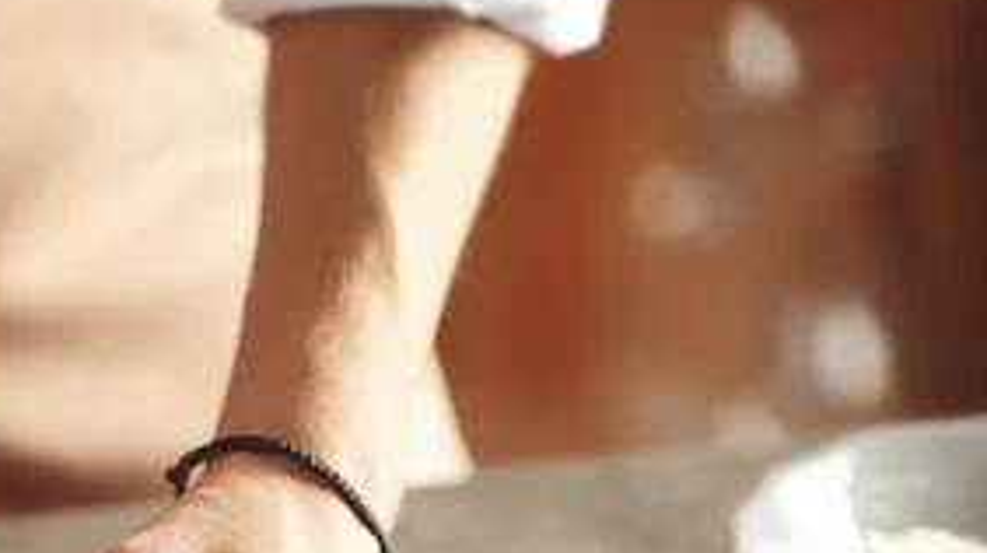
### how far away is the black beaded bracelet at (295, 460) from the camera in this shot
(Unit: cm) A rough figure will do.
That's 108 centimetres.

